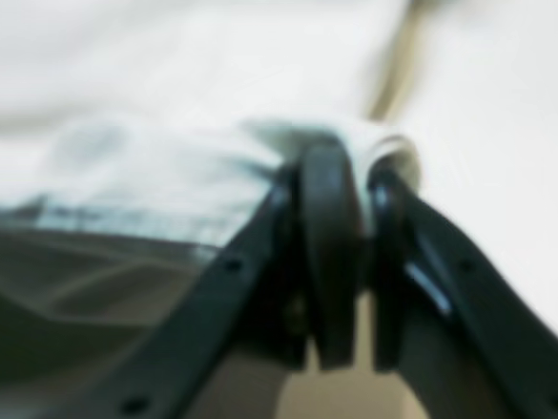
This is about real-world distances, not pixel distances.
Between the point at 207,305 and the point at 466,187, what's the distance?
Around 9.1 in.

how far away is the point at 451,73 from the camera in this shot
Close to 12.4 in.

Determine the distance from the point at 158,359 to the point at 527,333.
Estimated: 1.9 in.

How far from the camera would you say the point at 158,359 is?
Its depth is about 2.7 in.

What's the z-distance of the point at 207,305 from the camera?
Roughly 3.1 in from the viewpoint.

